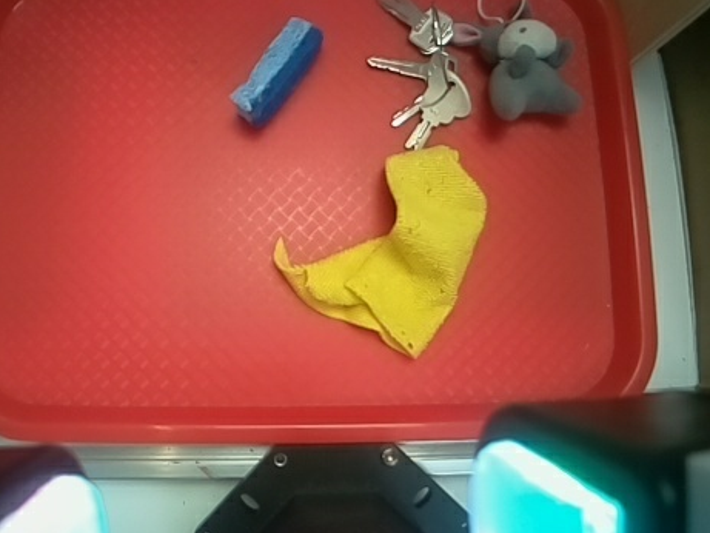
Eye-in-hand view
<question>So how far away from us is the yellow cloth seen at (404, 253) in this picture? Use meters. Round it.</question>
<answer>That's 0.28m.</answer>
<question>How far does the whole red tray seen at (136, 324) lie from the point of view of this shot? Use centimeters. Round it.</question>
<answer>It's roughly 28cm from the lens.</answer>
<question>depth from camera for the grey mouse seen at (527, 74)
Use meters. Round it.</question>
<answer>The grey mouse seen at (527, 74) sits about 0.30m away.</answer>
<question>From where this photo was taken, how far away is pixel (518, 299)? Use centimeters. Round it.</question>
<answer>31cm, roughly.</answer>
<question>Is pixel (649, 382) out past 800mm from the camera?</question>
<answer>No.</answer>
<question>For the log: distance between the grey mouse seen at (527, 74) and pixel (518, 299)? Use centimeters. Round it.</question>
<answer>13cm</answer>
